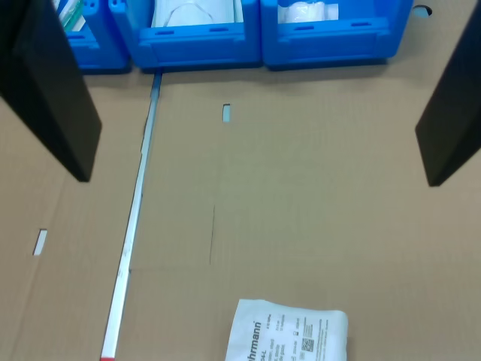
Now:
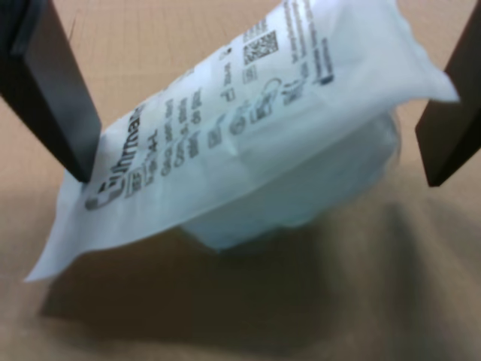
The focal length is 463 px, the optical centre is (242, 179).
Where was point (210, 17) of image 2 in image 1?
[281, 205]
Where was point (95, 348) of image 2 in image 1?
out of view
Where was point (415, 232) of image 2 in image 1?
out of view
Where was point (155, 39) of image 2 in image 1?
[252, 228]
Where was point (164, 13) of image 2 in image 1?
[259, 198]
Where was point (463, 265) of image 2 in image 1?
out of view
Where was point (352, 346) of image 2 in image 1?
out of view
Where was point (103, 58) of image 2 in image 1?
[227, 244]
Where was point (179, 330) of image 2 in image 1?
out of view
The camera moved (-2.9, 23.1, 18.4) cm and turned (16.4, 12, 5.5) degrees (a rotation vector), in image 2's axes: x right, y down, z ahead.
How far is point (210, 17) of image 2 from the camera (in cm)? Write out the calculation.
Match in image 1: (281, 205)
Lens distortion: small
Corrected for the turn = (281, 205) rotated by (-16.4, -12, -5.5) degrees = (192, 345)
Shift in y = 345 - 17 = 328 px
Pixels from centre = 345 - 179 = 166 px
Depth = (focal length * move down - pixels from centre * move ahead) / shift = (463 * 23.1 - 166 * 18.4) / 328 = (10695.3 - 3054.4) / 328 = 7640.9 / 328 = 23.3 cm
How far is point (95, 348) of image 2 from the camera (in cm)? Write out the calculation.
Match in image 1: out of view, so can't triangulate
Depth: about 9.2 cm
